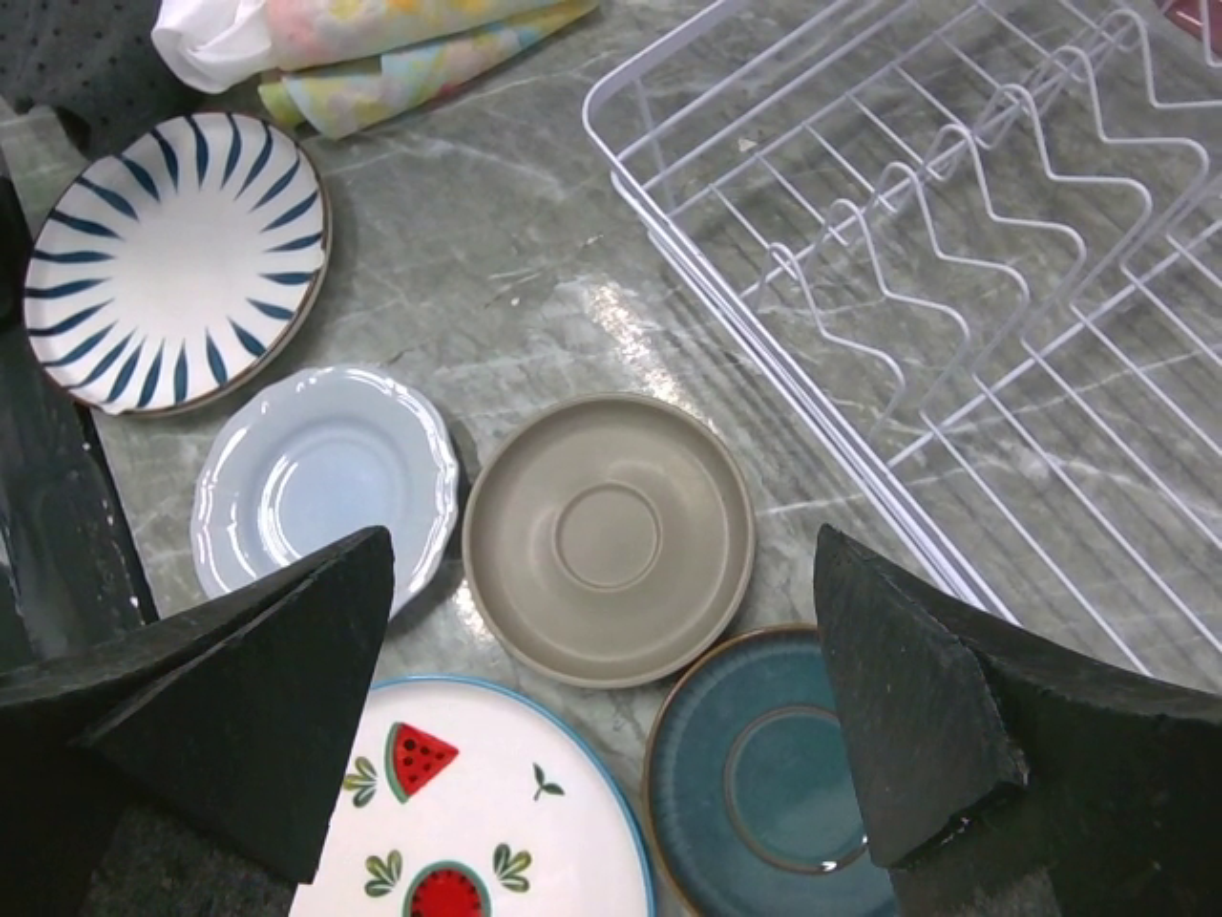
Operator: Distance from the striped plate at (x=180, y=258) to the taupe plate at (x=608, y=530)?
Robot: Approximately 0.321 meters.
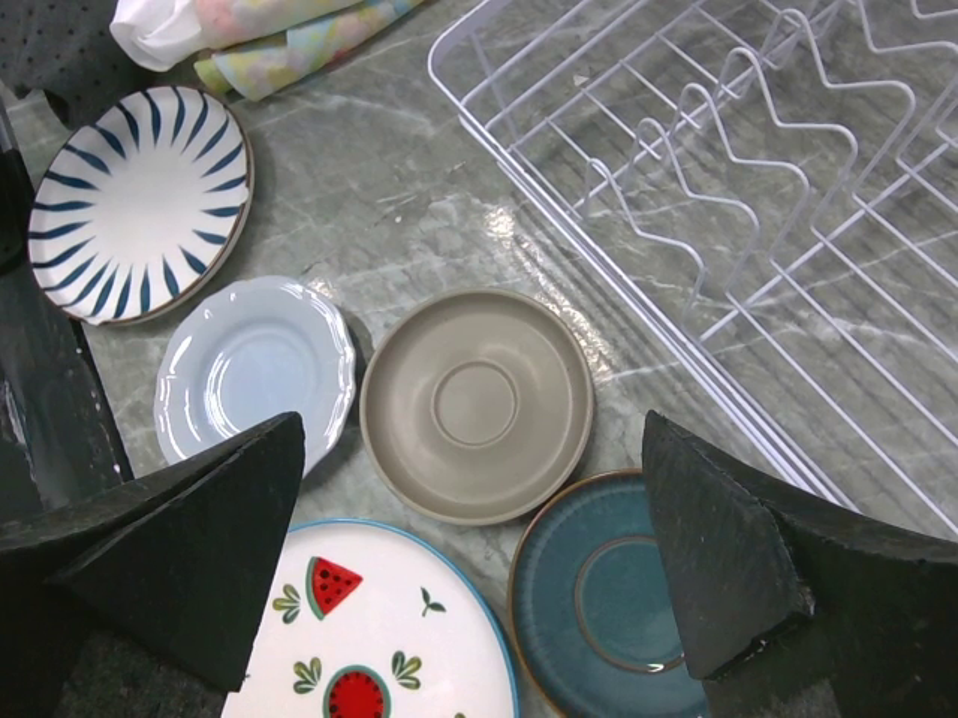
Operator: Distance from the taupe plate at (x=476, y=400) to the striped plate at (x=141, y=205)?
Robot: Approximately 0.321 meters.
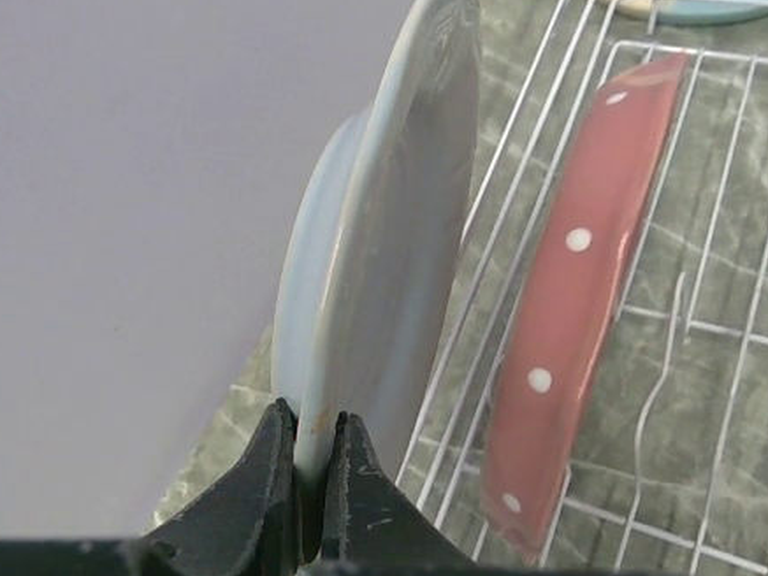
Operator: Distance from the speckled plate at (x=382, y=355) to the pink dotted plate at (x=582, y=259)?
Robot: Approximately 0.060 meters.
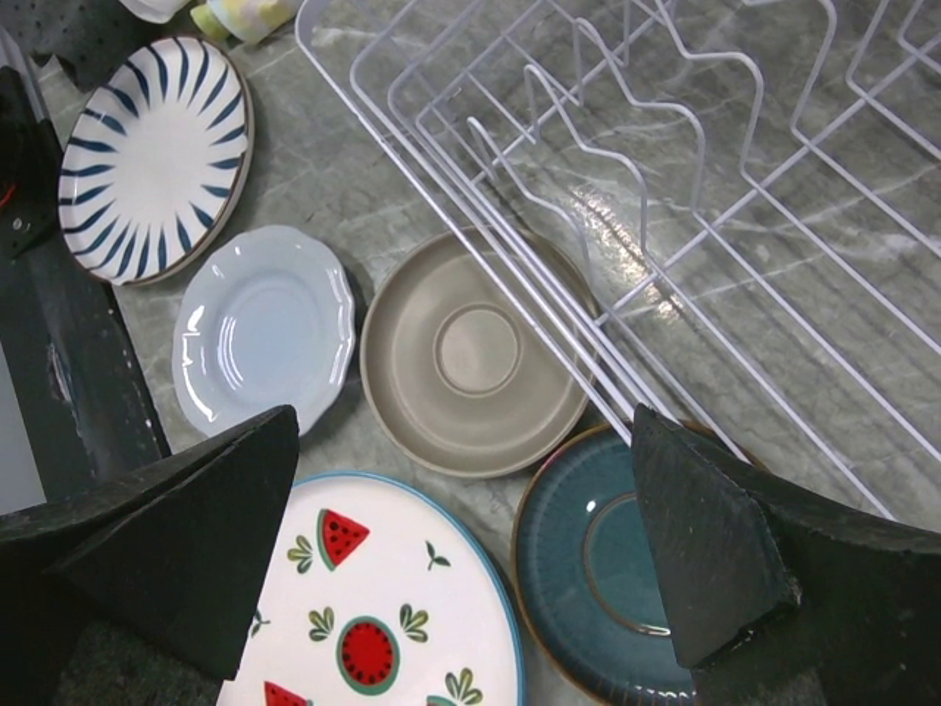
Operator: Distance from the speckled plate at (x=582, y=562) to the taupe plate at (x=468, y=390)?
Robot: Approximately 0.111 meters.
